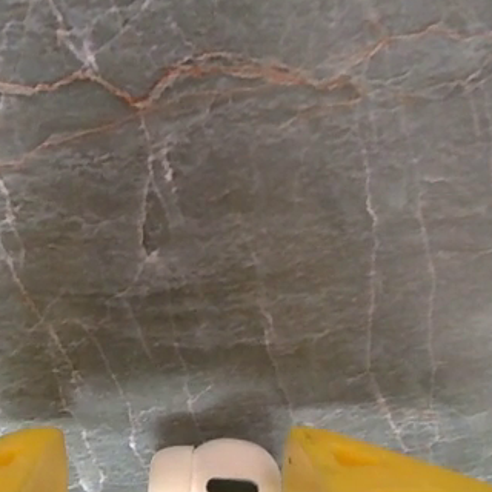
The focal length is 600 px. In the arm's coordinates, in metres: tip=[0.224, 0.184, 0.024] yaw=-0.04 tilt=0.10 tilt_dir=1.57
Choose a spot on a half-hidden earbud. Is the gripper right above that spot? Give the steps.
Half-hidden earbud: pixel (217, 486)
Spot straight below the gripper: (176, 413)
Offset right in the picture ~ 0.007 m
Offset up in the picture ~ -0.009 m
Picture right, in the arm's axes = (cos(yaw), sin(yaw)) = (cos(-0.04), sin(-0.04)) = (0.999, -0.040)
Picture up, in the arm's axes = (-sin(yaw), cos(yaw)) = (0.040, 0.999)
Move = offset right * picture right + offset up * picture up = 0.007 * (0.999, -0.040) + (-0.009) * (0.040, 0.999) = (0.007, -0.009) m
Goal = tip + move = (0.224, 0.184) + (0.007, -0.009) = (0.231, 0.175) m
Distance to move = sqrt(0.007**2 + (-0.009)**2) = 0.011 m
Lined up (within 0.02 m)? 0.011 < 0.02, so yes
